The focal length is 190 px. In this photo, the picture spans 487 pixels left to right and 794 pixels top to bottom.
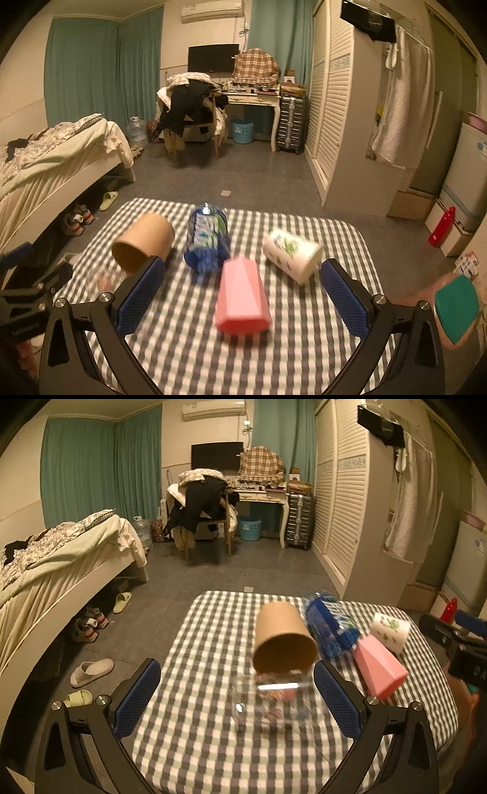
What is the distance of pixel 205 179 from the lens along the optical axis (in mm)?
1612

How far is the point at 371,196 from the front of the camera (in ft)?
3.835

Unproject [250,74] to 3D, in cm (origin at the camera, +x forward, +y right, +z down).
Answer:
(198.0, 9.0, -164.7)

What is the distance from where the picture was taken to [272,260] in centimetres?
29.1

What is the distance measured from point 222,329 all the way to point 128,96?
3.785 metres

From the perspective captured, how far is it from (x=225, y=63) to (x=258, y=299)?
275.2cm

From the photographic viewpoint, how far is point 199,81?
53.56 inches

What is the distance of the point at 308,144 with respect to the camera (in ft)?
6.999

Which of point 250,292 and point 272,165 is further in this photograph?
point 272,165

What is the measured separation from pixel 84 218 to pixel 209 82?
5.032ft

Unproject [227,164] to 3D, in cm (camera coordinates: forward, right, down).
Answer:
(189.3, -15.8, -40.9)

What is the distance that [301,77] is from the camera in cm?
200.4

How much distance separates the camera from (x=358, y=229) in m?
1.131

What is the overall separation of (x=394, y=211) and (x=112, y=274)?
1.793 metres

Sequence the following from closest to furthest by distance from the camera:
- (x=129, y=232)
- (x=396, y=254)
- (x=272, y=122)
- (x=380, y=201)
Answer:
(x=129, y=232) → (x=396, y=254) → (x=380, y=201) → (x=272, y=122)

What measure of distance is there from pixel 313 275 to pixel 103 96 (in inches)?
147.05

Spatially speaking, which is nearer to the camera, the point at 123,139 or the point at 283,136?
the point at 123,139

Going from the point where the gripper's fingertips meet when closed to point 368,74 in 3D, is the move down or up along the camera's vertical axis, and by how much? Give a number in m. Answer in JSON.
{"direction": "up", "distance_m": 0.808}

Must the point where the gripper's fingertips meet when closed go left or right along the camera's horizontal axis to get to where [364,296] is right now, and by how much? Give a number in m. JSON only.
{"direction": "right", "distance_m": 0.054}

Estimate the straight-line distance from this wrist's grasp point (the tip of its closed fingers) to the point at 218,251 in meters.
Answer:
0.135

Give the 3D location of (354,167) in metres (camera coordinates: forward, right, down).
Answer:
(1.080, 0.736, -0.241)

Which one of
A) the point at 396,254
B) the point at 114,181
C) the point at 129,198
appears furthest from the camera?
the point at 114,181

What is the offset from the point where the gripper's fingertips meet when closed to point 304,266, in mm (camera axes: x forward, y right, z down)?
(108, 82, 48)

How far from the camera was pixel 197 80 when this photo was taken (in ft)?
4.425

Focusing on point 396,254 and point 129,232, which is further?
point 396,254

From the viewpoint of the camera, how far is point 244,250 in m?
0.328

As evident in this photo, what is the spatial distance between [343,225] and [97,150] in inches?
58.41
